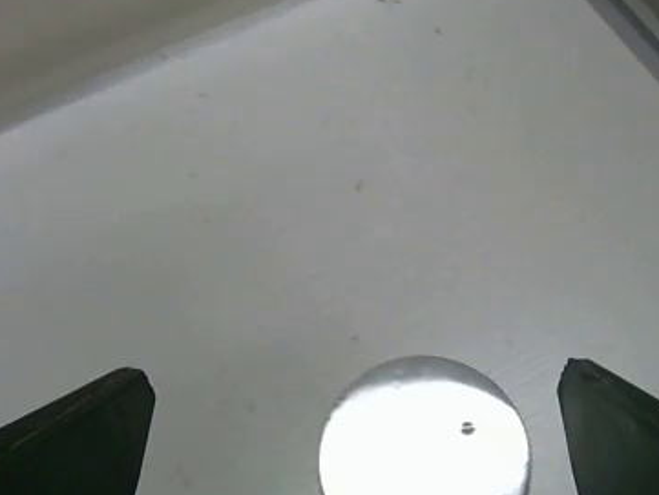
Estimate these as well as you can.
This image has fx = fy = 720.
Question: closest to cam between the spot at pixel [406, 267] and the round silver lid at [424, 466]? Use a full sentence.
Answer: When the spot at pixel [406, 267] and the round silver lid at [424, 466] are compared by distance to the camera, the closer is the round silver lid at [424, 466].

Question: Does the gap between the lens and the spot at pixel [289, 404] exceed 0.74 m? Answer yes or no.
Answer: No

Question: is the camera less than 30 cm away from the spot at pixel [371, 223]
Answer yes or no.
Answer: No

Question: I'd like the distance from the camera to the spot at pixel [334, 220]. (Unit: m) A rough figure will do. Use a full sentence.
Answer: The camera sees the spot at pixel [334, 220] at a depth of 0.40 m.

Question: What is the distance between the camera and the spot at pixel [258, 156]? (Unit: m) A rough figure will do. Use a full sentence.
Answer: Along the camera's viewing axis, the spot at pixel [258, 156] is 0.42 m out.

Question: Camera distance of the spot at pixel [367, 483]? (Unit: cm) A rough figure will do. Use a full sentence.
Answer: The spot at pixel [367, 483] appears at a camera distance of 19 cm.

